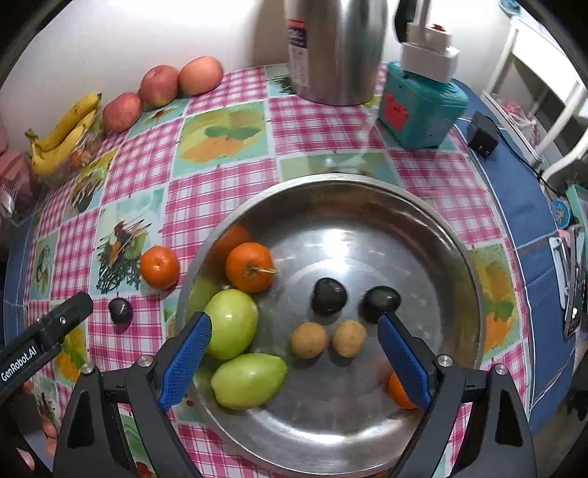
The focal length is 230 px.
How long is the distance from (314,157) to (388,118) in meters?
0.107

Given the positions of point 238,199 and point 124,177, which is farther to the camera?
point 124,177

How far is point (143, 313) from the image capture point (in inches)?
6.81

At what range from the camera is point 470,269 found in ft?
0.450

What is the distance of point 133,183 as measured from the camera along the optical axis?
22.2cm

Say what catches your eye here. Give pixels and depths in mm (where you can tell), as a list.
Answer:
- stem [250, 272]: 148 mm
- steel bowl [434, 228]: 154 mm
- steel kettle [334, 48]
- teal box [419, 110]: 160 mm

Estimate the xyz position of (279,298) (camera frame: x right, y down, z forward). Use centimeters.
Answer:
(-1.1, 3.6, 17.3)

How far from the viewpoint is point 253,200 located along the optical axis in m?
0.164

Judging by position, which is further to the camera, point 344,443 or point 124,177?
point 124,177

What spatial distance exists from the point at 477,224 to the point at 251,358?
25.3cm

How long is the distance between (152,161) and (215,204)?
0.424ft

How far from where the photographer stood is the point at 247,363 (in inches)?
5.17

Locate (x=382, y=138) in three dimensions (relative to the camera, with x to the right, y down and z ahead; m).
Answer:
(0.102, -0.131, 0.221)

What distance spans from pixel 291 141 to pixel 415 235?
0.513ft

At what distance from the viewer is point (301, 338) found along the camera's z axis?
14.3cm

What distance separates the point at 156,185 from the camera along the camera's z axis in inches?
8.56

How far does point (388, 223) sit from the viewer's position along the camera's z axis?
0.175 m

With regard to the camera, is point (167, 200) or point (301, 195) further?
point (167, 200)
